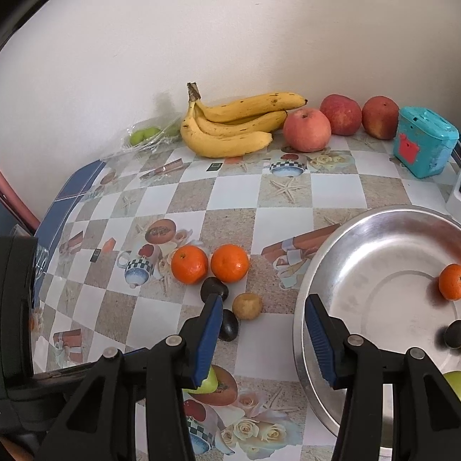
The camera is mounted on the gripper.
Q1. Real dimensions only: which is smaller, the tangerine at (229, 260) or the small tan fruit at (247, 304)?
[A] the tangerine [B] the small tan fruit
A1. B

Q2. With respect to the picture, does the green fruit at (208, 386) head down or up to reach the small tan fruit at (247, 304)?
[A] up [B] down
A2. A

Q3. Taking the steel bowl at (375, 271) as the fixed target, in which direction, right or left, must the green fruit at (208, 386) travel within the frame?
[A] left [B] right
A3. B

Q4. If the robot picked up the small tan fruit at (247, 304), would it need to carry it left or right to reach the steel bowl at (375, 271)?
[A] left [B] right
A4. B

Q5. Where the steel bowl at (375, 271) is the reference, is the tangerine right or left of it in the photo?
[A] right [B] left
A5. B

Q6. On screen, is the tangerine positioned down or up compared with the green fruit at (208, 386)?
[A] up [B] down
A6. A

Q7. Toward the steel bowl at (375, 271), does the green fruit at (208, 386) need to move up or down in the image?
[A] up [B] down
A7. A

